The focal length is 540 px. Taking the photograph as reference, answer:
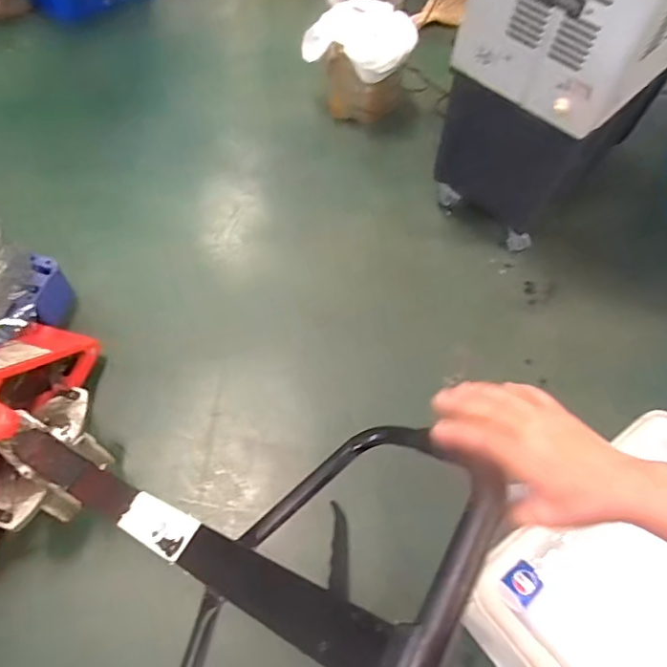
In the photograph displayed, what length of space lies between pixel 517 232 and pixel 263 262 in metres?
0.752

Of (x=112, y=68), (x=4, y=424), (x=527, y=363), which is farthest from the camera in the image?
(x=112, y=68)

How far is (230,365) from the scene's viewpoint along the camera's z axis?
152.4cm

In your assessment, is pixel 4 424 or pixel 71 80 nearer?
pixel 4 424

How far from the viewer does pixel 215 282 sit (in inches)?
64.83

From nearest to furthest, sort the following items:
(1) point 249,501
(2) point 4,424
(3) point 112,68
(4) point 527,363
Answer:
(2) point 4,424 → (1) point 249,501 → (4) point 527,363 → (3) point 112,68

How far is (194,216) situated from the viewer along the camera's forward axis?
164.0cm

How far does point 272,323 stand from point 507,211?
748mm

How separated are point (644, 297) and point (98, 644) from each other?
5.650ft

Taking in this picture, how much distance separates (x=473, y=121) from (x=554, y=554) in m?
0.999

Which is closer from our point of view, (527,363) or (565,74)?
(565,74)

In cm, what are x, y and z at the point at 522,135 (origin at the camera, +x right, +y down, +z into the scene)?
(44.0, -46.3, 128.6)

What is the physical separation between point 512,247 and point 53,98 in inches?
56.45

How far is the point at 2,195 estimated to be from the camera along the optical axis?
1.387 meters

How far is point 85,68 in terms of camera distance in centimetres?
167.2

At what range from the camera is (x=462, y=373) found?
1.532 m

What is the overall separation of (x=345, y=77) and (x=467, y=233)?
0.619 metres

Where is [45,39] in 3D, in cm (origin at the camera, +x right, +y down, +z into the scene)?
(-93.0, -94.7, 172.1)

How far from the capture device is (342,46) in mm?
1545

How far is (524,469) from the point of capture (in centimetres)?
41.0

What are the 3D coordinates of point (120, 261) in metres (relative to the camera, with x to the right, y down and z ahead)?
(-0.621, -0.210, 1.554)

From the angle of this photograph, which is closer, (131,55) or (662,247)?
(662,247)

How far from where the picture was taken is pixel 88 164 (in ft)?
5.066
